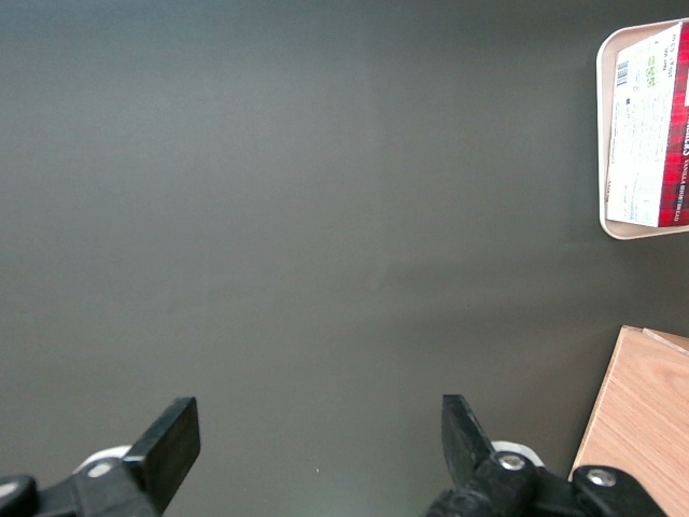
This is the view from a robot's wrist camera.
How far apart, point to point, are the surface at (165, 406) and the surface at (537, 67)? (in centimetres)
69.4cm
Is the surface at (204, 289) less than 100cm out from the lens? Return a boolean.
True
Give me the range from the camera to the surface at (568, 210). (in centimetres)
55.0cm
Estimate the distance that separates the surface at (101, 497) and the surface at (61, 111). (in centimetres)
59.8cm
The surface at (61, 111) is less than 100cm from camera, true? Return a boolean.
True
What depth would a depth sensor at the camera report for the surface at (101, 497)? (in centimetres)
8.5cm
